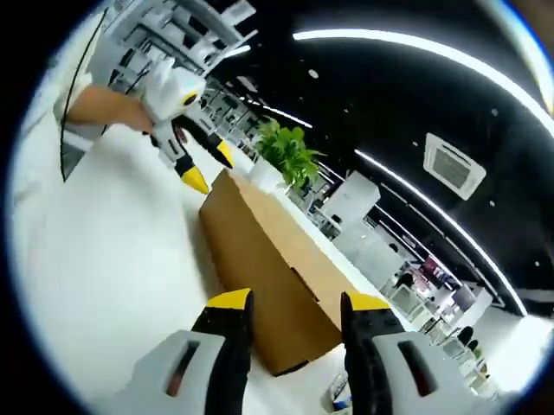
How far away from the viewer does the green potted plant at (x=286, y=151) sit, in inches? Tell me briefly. Roughly 29.2 inches.
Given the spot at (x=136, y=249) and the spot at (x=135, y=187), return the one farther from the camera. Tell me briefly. The spot at (x=135, y=187), I'd say.
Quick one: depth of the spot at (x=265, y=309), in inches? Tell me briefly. Roughly 6.3 inches.
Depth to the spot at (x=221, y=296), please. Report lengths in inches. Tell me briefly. Its depth is about 3.7 inches.
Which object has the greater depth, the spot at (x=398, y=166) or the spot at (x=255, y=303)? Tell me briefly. The farther one is the spot at (x=398, y=166).
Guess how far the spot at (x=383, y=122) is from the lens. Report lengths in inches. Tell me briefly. Somewhere near 99.3 inches.
